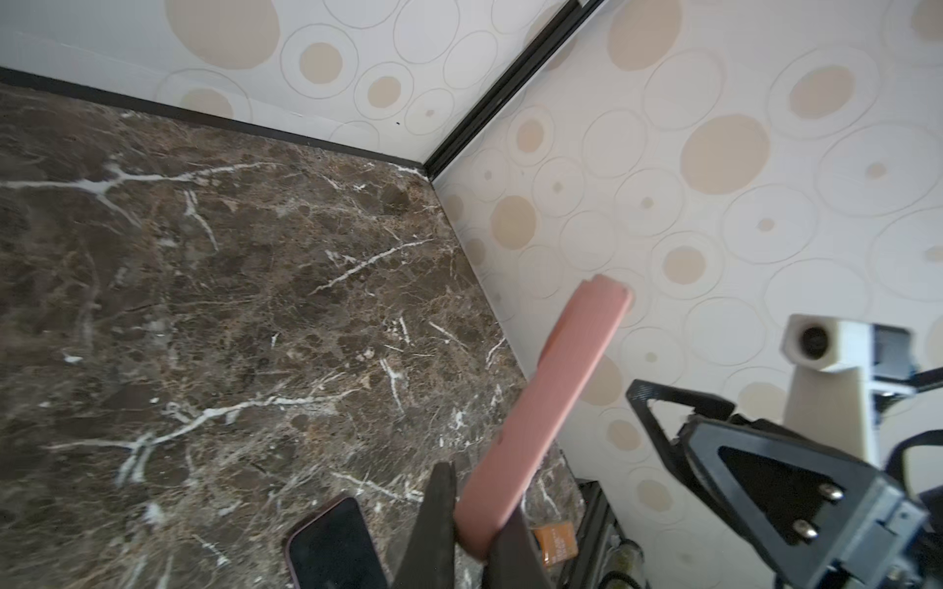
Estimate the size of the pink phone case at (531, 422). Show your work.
Real size ~ 6.6 cm
Opposite edges: (462, 546), (612, 280)
Size in the image = sqrt((612 - 462)**2 + (546 - 280)**2) = 305 px
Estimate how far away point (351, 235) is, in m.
0.483
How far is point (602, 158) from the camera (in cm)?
58.1
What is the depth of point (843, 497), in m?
0.165
